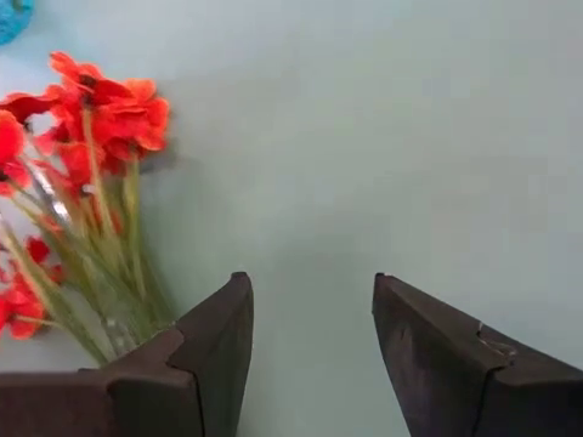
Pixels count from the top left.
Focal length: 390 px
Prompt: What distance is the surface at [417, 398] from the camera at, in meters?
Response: 0.080 meters

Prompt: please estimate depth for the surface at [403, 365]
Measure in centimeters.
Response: 8.6 centimeters

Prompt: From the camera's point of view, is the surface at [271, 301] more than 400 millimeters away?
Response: No

